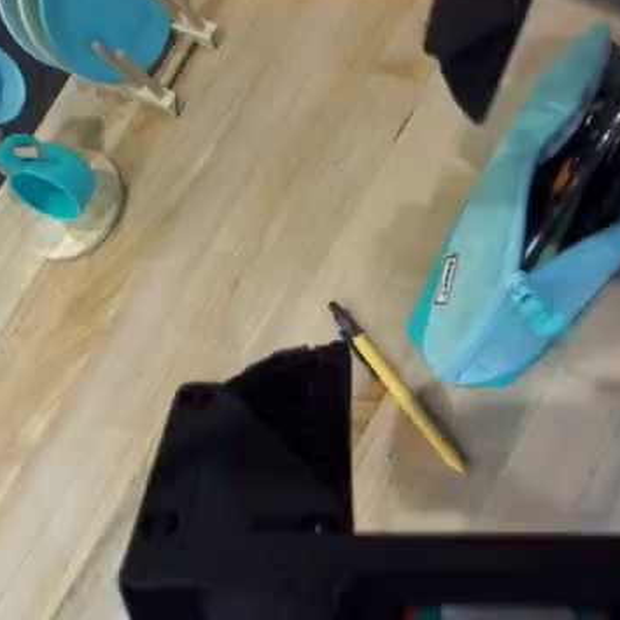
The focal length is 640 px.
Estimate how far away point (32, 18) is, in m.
0.465
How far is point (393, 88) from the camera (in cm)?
49.3
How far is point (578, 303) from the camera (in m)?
0.375
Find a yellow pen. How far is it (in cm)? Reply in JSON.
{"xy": [407, 398], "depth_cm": 42.7}
